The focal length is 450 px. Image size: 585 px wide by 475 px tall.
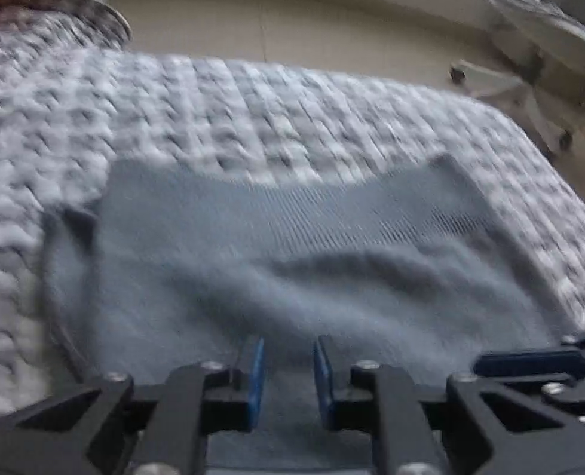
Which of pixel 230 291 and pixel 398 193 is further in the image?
pixel 398 193

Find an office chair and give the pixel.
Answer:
[573,17]

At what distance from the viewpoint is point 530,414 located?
0.074 m

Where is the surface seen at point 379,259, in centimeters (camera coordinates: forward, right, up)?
(24.3, 4.8, -1.2)

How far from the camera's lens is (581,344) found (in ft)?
0.570

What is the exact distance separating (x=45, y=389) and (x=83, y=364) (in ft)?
0.091

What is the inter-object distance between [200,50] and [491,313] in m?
1.393

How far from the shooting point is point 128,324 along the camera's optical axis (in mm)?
179

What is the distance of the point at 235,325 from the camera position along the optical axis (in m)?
0.195

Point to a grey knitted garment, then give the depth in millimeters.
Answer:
(293, 274), 224 millimeters

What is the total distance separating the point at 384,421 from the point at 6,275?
0.208 meters

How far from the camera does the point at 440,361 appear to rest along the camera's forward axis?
0.209 meters

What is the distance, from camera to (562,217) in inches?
14.58

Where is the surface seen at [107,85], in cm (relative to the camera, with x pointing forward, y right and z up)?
(34.1, -15.7, 12.9)

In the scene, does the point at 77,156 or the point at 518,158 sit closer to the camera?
the point at 77,156

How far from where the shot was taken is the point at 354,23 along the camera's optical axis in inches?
74.46

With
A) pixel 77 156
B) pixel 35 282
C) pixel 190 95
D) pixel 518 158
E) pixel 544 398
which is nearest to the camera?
pixel 544 398

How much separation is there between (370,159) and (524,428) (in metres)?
0.297

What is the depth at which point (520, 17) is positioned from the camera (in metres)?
1.155
